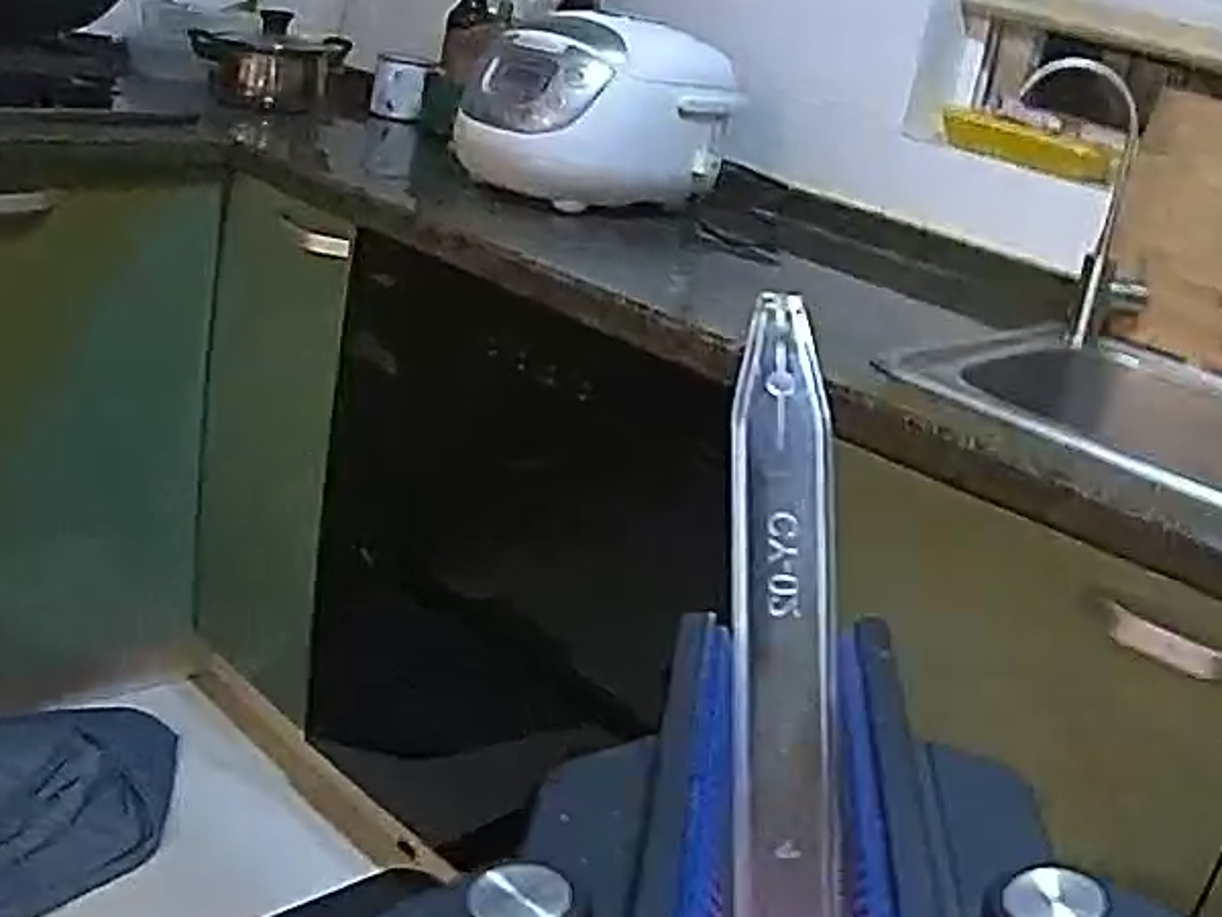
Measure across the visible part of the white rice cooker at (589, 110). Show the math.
Physical span ≈ 30.4 cm
Edge pixels: (470, 74), (723, 152)
Span in pixels = √((723 - 470)² + (152 - 74)²) = 265 px
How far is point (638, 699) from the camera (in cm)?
109.7
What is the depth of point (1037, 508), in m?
0.849
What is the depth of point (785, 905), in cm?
10.1
